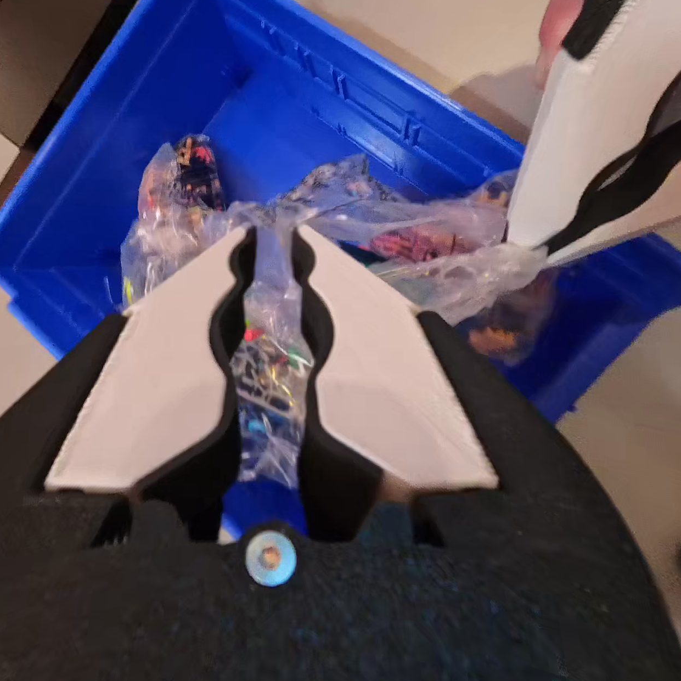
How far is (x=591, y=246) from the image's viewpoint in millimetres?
135

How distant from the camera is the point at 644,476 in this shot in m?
0.301

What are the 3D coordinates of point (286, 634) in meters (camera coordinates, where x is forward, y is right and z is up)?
(0.050, -0.006, -0.029)

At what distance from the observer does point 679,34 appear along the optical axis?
94 millimetres

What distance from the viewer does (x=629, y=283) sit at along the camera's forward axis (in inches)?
8.87

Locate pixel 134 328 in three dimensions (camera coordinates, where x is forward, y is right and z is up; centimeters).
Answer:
(8.6, -4.3, 0.3)

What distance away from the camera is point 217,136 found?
289mm

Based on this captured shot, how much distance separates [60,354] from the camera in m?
0.213

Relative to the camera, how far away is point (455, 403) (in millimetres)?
81

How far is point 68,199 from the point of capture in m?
0.233

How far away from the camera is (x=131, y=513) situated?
62 millimetres

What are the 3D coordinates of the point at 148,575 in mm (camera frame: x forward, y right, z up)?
(52, -22, -26)
